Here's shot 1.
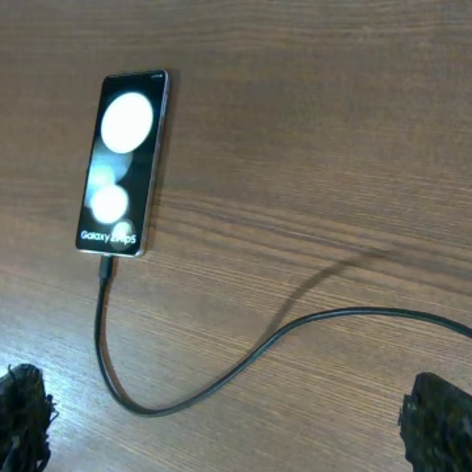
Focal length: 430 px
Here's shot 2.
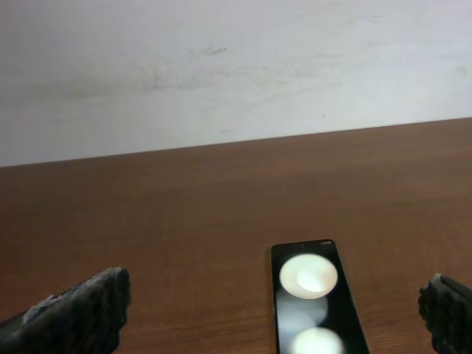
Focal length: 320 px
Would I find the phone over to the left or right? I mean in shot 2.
Right
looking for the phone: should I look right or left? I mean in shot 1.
Left
